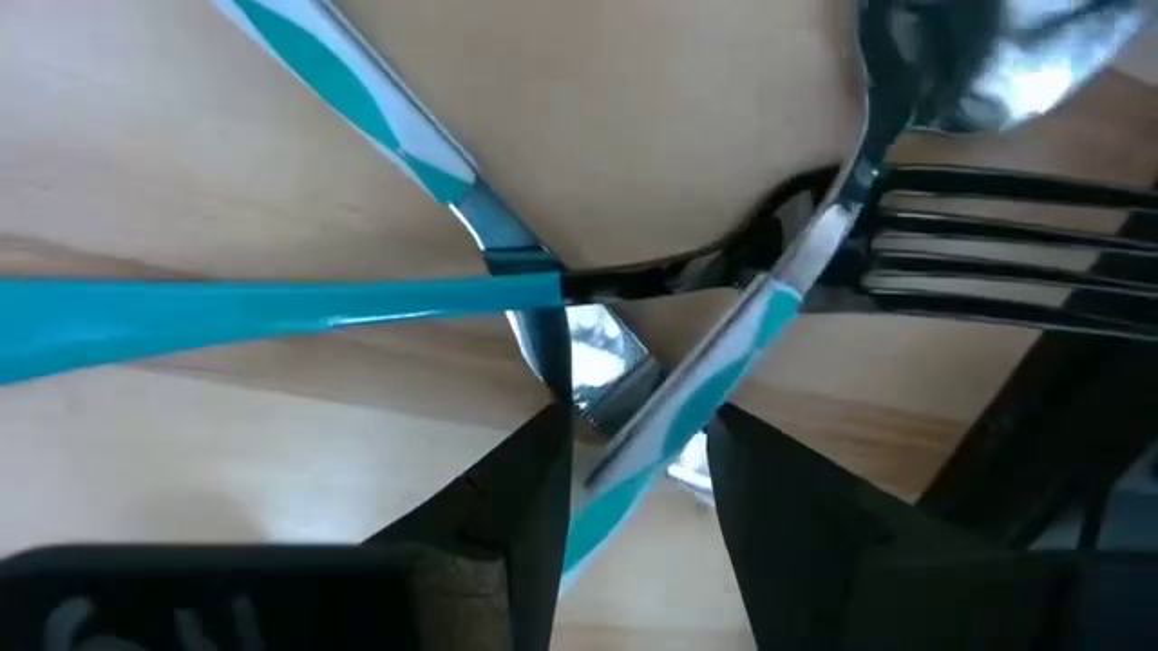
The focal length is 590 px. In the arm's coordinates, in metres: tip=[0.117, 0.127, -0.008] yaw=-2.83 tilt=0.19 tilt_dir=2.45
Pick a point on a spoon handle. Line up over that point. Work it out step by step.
Spoon handle: at (688, 391)
Spot straight below the gripper: (645, 427)
Error right in the picture ≈ 0.006 m
Error up in the picture ≈ 0.014 m
Picture right, in the arm's axes = (cos(yaw), sin(yaw)) = (cos(-2.83), sin(-2.83)) = (-0.952, -0.307)
Picture up, in the arm's axes = (-sin(yaw), cos(yaw)) = (0.307, -0.952)
Move = error right · picture right + error up · picture up = 0.006 · (-0.952, -0.307) + 0.014 · (0.307, -0.952) = (-0.001, -0.015) m
Goal = tip + move = (0.117, 0.127) + (-0.001, -0.015) = (0.116, 0.112) m
Length of the move = √((-0.001)² + (-0.015)²) = 0.015 m
Lined up before the move (within 0.02 m)? 0.015 < 0.02, so yes
